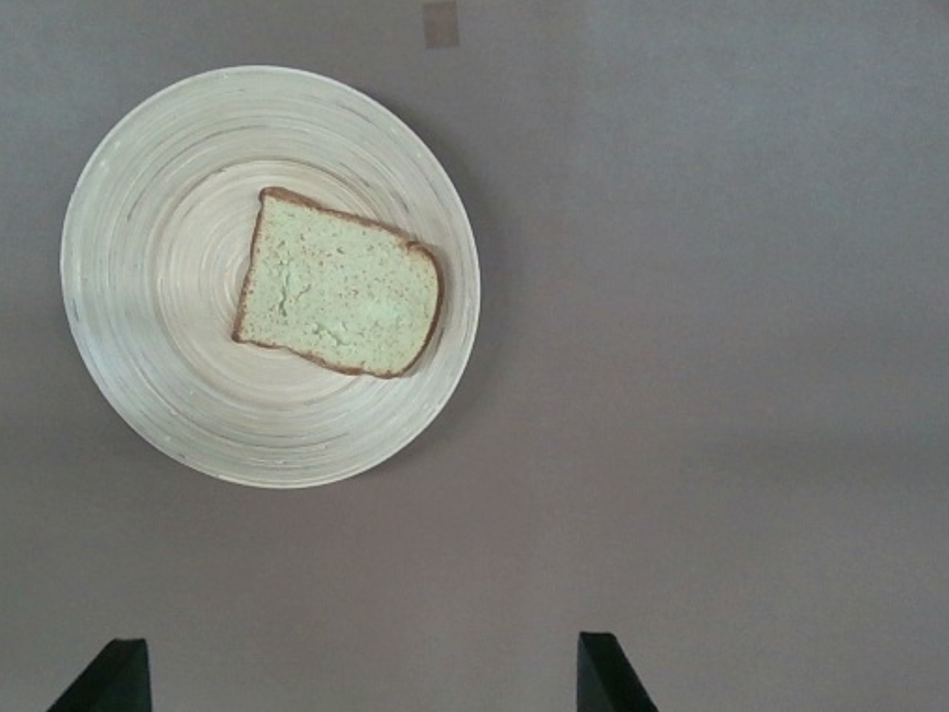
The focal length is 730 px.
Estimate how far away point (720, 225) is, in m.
0.526
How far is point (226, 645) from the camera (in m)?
0.632
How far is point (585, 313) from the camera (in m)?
0.547
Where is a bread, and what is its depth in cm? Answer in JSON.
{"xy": [337, 284], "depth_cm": 52.0}
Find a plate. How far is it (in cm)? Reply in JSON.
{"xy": [155, 322], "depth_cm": 54.9}
